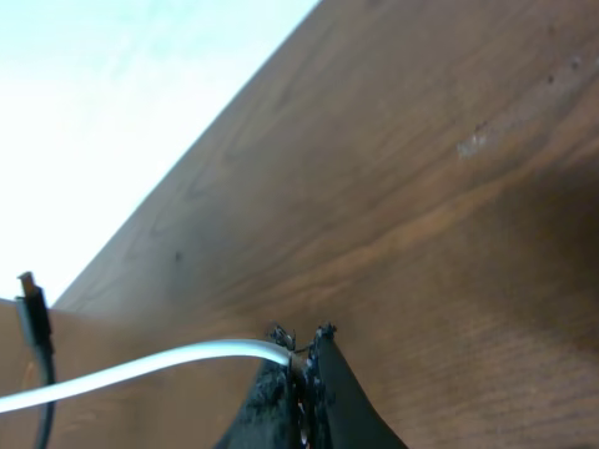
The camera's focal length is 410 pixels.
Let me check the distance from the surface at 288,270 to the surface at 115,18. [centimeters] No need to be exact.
37 centimeters
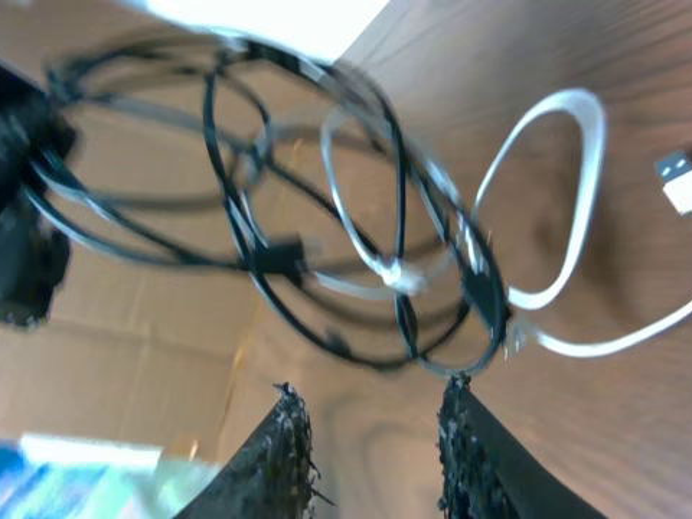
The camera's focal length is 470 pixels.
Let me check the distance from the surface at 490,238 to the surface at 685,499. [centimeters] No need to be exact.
18 centimeters
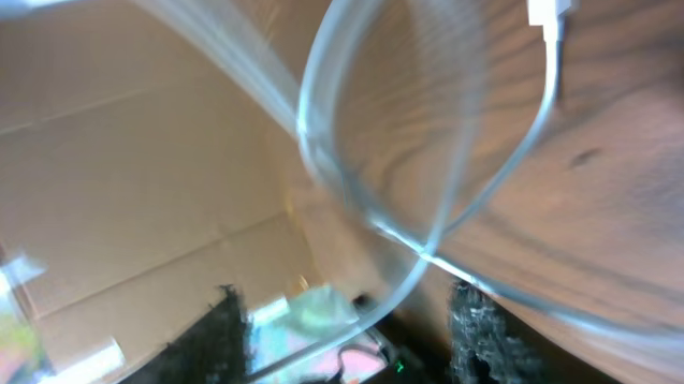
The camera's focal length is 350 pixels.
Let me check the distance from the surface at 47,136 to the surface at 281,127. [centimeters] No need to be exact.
53 centimeters
